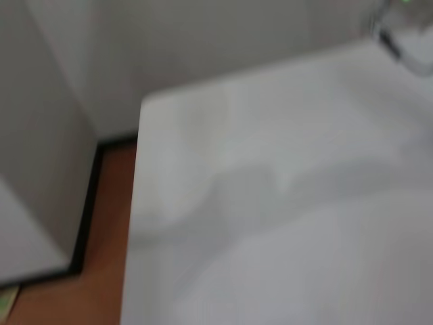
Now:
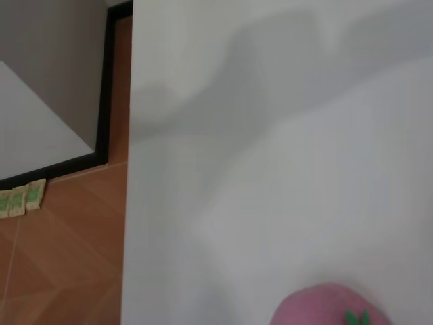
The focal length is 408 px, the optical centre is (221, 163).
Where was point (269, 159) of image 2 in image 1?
[233, 264]
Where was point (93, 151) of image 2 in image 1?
[69, 260]
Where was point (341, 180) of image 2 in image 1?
[279, 280]
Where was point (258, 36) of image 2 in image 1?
[228, 178]
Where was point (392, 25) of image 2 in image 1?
[316, 178]
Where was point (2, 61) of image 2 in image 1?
[3, 174]
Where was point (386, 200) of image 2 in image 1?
[307, 294]
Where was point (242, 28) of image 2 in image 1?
[218, 171]
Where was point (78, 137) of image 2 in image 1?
[57, 247]
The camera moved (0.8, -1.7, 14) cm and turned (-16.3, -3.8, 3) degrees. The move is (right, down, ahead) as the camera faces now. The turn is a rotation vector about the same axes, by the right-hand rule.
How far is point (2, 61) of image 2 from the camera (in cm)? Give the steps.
Same point in image 1: (3, 174)
Lens distortion: small
Corrected for the turn = (3, 174) rotated by (16.3, 3.8, -3) degrees = (29, 68)
Shift in x = 29 - 2 = 27 px
Pixels from centre = 29 - 221 = -192 px
Depth = (focal length · move right - pixels from centre · move ahead) / shift = (408 · 0.8 - (-192) · 14) / 27 = (326.4 - (-2688)) / 27 = 3014.4 / 27 = 111.6 cm
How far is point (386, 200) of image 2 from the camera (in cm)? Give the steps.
Same point in image 1: (307, 294)
Lens distortion: small
Corrected for the turn = (307, 294) rotated by (16.3, 3.8, -3) degrees = (335, 170)
Shift in x = 335 - 386 = -51 px
Pixels from centre = 335 - 221 = 114 px
Depth = (focal length · move right - pixels from centre · move ahead) / shift = (408 · 0.8 - 114 · 14) / (-51) = (326.4 - 1596) / (-51) = -1269.6 / (-51) = 24.9 cm
